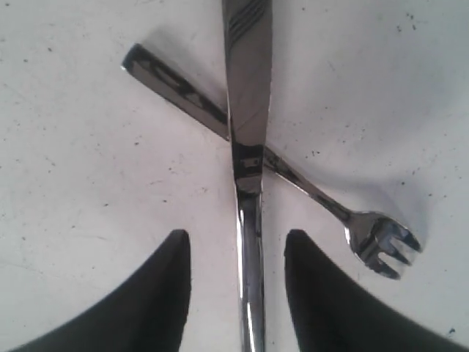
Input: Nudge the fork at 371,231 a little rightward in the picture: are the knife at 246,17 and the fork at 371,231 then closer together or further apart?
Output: further apart
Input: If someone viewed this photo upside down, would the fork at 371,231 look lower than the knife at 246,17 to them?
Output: no
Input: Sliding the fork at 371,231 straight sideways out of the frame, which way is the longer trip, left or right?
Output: left
